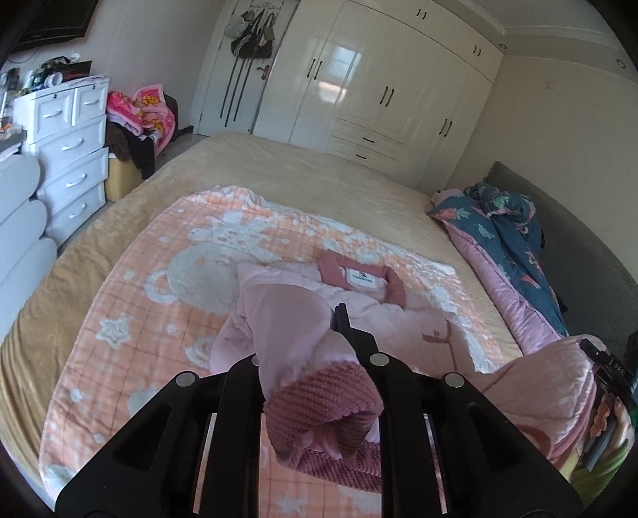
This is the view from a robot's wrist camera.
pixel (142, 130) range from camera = 112.6 cm
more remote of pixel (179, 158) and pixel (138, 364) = Pixel (179, 158)
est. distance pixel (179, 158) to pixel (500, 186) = 234.5 cm
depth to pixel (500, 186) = 167.7 cm
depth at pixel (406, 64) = 187.9 cm
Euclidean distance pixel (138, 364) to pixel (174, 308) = 12.7 cm
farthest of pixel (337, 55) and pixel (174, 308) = Pixel (337, 55)
